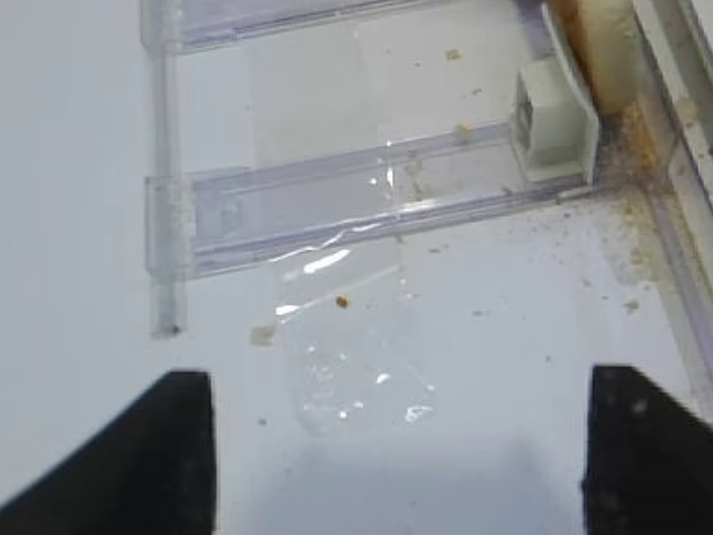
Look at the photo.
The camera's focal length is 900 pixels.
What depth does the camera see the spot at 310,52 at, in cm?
35.2
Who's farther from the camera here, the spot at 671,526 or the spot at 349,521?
spot at 349,521
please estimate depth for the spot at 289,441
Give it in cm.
28.2
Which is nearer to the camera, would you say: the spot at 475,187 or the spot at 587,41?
spot at 587,41
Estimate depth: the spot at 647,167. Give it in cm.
30.6
